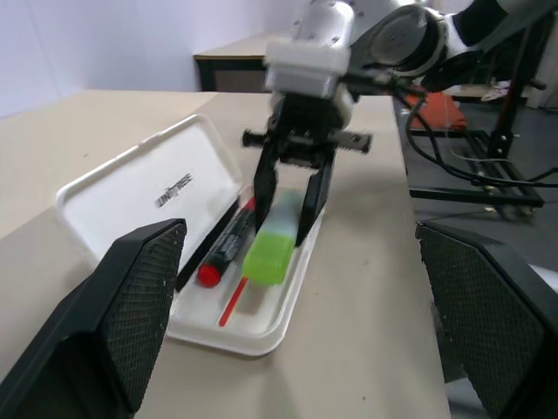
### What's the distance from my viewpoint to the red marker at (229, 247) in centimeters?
About 26.8 cm

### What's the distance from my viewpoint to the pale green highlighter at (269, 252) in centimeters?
About 22.5 cm

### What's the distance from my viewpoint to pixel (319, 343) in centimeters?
About 20.7 cm

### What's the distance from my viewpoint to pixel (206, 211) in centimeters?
About 27.4 cm

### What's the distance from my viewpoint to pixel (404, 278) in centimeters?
About 25.6 cm

